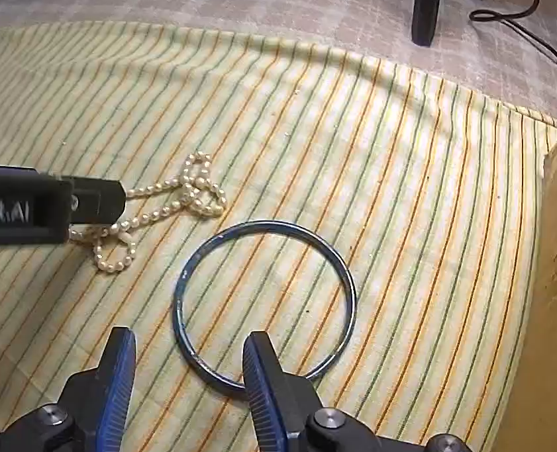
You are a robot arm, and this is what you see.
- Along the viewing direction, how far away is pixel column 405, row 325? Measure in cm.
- 15 cm
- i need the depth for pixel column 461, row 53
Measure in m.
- 0.23 m
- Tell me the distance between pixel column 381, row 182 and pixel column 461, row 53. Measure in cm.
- 13 cm
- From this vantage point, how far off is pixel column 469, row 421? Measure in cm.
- 13 cm
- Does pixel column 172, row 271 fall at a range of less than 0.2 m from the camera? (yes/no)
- yes
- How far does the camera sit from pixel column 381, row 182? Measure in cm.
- 18 cm
